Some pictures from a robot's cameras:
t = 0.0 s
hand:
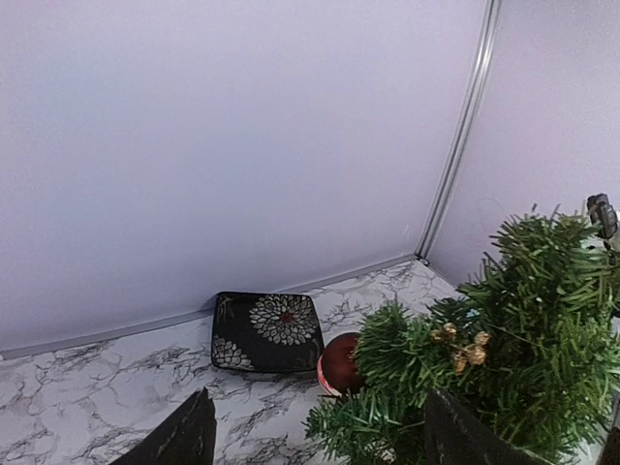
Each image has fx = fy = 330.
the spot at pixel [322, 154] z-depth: 23.8 inches
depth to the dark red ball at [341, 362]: 8.7 inches
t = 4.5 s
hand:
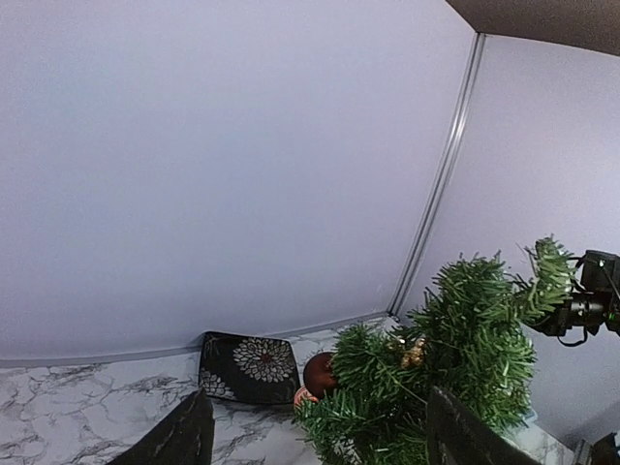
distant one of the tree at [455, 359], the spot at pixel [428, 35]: the spot at pixel [428, 35]
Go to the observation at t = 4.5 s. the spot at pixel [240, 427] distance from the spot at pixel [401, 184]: 27.3 inches
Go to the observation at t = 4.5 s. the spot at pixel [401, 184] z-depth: 33.5 inches
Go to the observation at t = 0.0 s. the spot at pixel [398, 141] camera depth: 27.7 inches
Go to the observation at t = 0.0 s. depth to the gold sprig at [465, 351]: 5.7 inches
